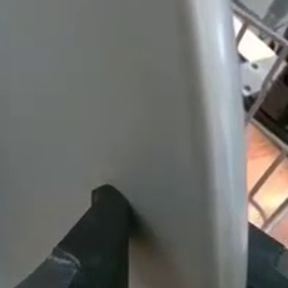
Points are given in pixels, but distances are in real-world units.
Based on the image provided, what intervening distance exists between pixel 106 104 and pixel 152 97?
1.6cm

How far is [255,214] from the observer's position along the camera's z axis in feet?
1.716

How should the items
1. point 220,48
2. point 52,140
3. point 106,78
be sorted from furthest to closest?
point 52,140
point 106,78
point 220,48

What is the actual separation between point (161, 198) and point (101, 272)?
0.026 meters

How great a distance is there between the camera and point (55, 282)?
0.064 m

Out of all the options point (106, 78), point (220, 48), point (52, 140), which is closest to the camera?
point (220, 48)

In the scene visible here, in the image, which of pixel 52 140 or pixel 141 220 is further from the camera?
pixel 52 140

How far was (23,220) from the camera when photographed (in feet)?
0.496

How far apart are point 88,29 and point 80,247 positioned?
0.044 meters

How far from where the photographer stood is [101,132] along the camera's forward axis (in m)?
0.103

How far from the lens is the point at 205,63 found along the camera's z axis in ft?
0.226

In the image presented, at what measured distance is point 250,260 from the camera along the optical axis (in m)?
0.073

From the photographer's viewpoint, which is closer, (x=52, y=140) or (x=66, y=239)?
(x=66, y=239)

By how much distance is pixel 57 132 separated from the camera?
11.8cm

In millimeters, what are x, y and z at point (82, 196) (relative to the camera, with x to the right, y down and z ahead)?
(-15, 13, 118)

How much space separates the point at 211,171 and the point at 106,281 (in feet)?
0.068

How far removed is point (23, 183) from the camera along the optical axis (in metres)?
0.142

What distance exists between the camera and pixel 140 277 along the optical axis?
0.105 meters

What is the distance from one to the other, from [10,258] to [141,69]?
0.361 ft

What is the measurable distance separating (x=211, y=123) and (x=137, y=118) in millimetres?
25

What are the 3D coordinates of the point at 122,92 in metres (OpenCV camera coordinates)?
(-0.004, -0.010, 0.093)

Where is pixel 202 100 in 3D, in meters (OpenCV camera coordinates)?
(0.008, -0.006, 0.068)

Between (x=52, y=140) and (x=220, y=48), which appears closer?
(x=220, y=48)
